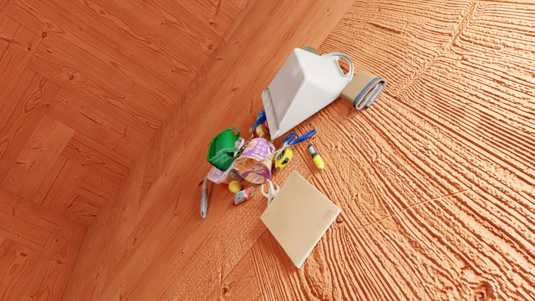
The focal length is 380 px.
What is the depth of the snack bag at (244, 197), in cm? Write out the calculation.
Opposite edges: (234, 199), (254, 191)
Physical size ≈ 6.6 cm
Apparent size = sqrt((254 - 234)^2 + (199 - 191)^2) = 22 px
Depth = focal length * physical size / apparent size = 380 * 6.6 / 22 = 114.0 cm
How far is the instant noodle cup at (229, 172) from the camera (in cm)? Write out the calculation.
Opposite edges: (244, 139), (207, 179)
Physical size ≈ 18.6 cm
Apparent size = sqrt((244 - 207)^2 + (179 - 139)^2) = 54 px
Depth = focal length * physical size / apparent size = 380 * 18.6 / 54 = 130.9 cm
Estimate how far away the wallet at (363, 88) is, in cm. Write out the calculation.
Opposite edges: (380, 77), (355, 108)
Physical size ≈ 9.6 cm
Apparent size = sqrt((380 - 355)^2 + (108 - 77)^2) = 40 px
Depth = focal length * physical size / apparent size = 380 * 9.6 / 40 = 91.2 cm
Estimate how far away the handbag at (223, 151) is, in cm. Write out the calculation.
Opposite edges: (224, 129), (224, 171)
Physical size ≈ 13.6 cm
Apparent size = 171 - 129 = 42 px
Depth = focal length * physical size / apparent size = 380 * 13.6 / 42 = 123.0 cm
